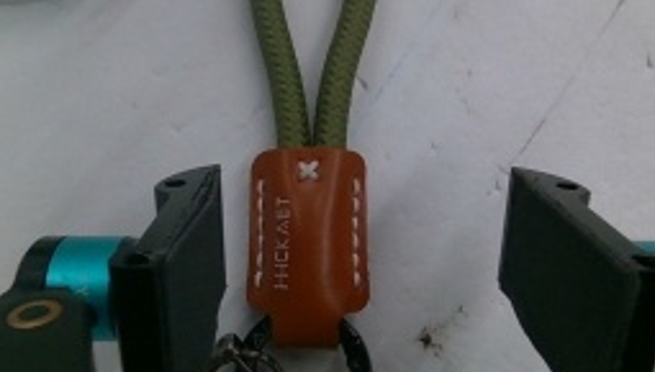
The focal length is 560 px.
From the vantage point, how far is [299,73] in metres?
0.121

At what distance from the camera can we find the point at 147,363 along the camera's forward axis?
0.069m

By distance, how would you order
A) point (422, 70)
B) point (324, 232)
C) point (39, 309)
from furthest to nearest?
point (422, 70), point (324, 232), point (39, 309)

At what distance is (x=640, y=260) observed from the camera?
6.8 cm

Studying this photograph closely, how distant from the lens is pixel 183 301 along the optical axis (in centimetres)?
7.4

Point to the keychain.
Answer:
[309,221]

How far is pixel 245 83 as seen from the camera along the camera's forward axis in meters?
0.126

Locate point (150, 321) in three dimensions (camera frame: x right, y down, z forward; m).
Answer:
(-0.022, 0.017, 0.068)

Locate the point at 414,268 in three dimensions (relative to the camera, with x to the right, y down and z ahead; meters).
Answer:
(0.019, 0.018, 0.125)

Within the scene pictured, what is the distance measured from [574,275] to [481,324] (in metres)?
0.051

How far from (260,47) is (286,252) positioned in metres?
0.046

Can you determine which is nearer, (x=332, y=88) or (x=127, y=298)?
(x=127, y=298)

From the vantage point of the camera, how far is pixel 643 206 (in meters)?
0.133

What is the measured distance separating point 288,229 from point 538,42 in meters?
0.076

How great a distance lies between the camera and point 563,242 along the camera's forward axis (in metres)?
0.080

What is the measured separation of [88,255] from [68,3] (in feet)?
0.243

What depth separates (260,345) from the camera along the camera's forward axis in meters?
0.111

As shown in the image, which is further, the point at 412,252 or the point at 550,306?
the point at 412,252
